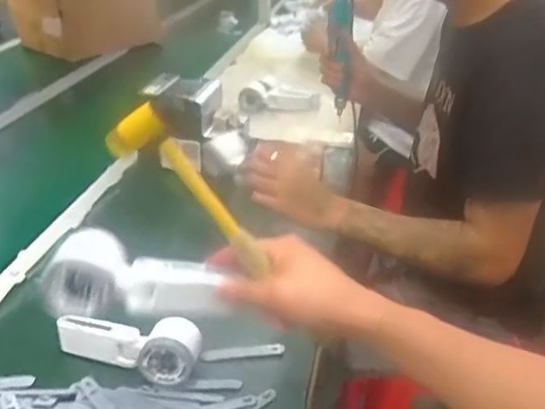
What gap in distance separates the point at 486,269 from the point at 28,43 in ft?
5.125

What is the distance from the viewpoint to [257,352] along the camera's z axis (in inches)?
25.66

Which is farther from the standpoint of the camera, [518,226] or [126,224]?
[126,224]

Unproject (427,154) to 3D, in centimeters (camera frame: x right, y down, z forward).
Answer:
(25.0, -8.1, 87.1)

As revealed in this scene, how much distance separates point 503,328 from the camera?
0.951 meters

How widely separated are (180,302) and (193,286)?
23 mm

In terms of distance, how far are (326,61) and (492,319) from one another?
562 mm

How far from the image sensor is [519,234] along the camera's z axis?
737 mm

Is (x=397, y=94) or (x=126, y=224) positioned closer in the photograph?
(x=126, y=224)

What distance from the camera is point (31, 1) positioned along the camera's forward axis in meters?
1.634

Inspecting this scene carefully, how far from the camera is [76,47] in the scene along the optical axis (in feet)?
5.246

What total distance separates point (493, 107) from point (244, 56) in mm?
1102

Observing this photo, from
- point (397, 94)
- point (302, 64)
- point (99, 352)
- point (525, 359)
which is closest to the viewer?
point (525, 359)

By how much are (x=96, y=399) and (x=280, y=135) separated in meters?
0.768

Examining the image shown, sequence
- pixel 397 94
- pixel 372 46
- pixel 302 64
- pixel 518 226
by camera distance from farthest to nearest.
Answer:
pixel 302 64, pixel 372 46, pixel 397 94, pixel 518 226

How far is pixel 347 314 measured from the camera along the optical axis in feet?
1.509

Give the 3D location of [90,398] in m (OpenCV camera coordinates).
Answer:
(-0.187, 0.200, 0.578)

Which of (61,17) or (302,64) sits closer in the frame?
(61,17)

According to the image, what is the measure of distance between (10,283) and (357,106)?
2.295 ft

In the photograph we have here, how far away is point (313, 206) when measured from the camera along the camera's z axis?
789mm

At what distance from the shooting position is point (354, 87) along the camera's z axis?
1073 mm

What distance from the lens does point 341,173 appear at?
3.762 ft

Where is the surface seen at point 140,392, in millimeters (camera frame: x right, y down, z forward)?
(-139, 199, 589)
